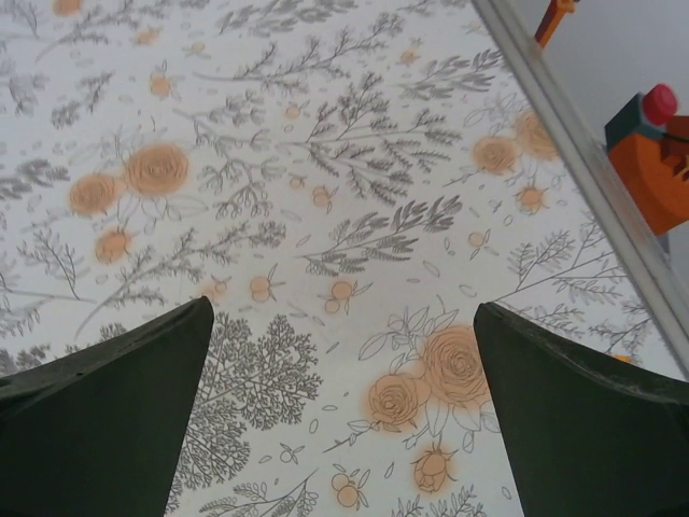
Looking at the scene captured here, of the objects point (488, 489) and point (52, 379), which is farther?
point (488, 489)

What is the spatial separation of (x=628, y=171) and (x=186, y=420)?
1.138 ft

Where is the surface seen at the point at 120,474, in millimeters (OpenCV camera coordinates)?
(-49, 47, 91)

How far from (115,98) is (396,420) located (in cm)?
27.5

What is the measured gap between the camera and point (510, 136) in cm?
28.8

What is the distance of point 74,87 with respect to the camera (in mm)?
287

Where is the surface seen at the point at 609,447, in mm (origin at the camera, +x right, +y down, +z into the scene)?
(46, 33, 73)

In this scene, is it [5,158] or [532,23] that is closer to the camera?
[5,158]

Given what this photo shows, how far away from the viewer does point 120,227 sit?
10.02 inches

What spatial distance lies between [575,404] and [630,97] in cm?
30.5

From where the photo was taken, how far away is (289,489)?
0.212 meters

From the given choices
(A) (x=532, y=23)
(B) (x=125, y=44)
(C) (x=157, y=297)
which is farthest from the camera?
(A) (x=532, y=23)

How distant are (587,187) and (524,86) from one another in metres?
0.087

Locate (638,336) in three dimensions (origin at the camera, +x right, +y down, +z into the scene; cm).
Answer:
(17.1, 4.7, 24.5)

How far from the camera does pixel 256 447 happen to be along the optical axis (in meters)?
0.217

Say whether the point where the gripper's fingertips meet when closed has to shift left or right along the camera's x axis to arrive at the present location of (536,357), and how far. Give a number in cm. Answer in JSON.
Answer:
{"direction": "right", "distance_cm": 4.7}

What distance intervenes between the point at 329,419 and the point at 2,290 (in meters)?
0.200

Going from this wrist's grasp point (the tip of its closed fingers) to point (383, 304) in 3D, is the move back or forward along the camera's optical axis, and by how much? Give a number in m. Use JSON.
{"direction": "forward", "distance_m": 0.096}

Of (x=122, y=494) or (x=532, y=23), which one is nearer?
(x=122, y=494)

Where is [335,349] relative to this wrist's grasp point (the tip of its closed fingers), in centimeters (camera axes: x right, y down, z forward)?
(-0.5, 3.2, 8.6)

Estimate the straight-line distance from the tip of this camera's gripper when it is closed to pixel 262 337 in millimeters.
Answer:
102

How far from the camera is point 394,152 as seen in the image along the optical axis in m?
0.280

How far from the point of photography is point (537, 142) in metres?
0.287

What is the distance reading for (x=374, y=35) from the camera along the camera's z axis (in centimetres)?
31.3

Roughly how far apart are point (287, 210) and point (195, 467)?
0.150 meters

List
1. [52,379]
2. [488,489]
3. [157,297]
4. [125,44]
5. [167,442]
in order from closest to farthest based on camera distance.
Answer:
[52,379] < [167,442] < [488,489] < [157,297] < [125,44]

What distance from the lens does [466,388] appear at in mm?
232
